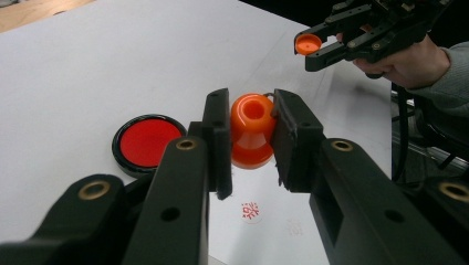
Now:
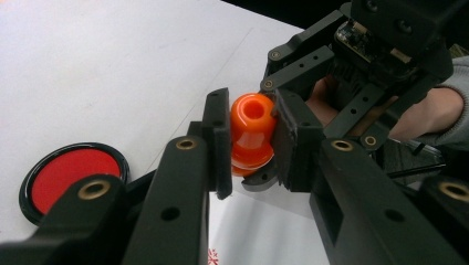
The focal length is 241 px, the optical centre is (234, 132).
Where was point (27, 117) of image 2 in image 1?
[108, 94]
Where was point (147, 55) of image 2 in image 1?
[197, 51]
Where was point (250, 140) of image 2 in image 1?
moved
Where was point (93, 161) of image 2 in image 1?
[162, 128]
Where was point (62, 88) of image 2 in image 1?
[132, 74]
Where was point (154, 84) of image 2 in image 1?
[203, 75]
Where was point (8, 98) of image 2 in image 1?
[94, 79]
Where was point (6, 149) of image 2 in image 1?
[96, 116]
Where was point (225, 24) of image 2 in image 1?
[261, 28]
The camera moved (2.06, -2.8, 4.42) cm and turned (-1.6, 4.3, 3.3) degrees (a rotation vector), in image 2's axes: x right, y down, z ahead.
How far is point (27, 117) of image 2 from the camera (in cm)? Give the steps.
Same point in image 1: (108, 94)
Lens distortion: small
Without the rotation = (108, 94) rotated by (1.6, -4.3, -3.3) degrees = (81, 93)
Parallax in x = 81 − 27 = 54 px
Pixels from centre = 81 − 234 = -153 px
Depth = (focal length × move right − pixels from centre × move ahead) / parallax = (241 × 2.06 − (-153) × 4.42) / 54 = (496.46 − (-676.26)) / 54 = 1172.72 / 54 = 21.7 cm
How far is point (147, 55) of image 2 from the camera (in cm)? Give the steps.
Same point in image 1: (197, 51)
Lens distortion: small
Without the rotation = (197, 51) rotated by (1.6, -4.3, -3.3) degrees = (173, 45)
Parallax in x = 173 − 147 = 26 px
Pixels from centre = 173 − 234 = -61 px
Depth = (focal length × move right − pixels from centre × move ahead) / parallax = (241 × 2.06 − (-61) × 4.42) / 26 = (496.46 − (-269.62)) / 26 = 766.08 / 26 = 29.5 cm
